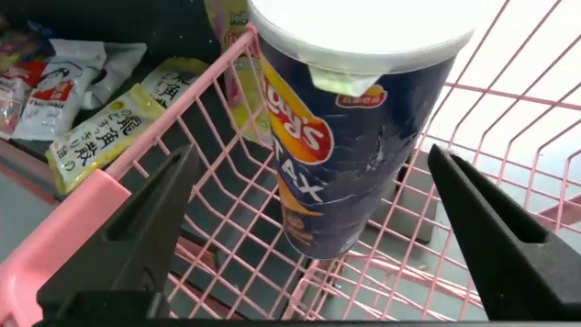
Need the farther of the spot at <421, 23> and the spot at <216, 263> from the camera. spot at <216, 263>
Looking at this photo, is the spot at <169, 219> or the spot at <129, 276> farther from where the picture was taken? spot at <169, 219>
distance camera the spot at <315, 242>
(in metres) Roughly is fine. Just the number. 0.21
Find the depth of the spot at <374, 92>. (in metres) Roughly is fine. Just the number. 0.09
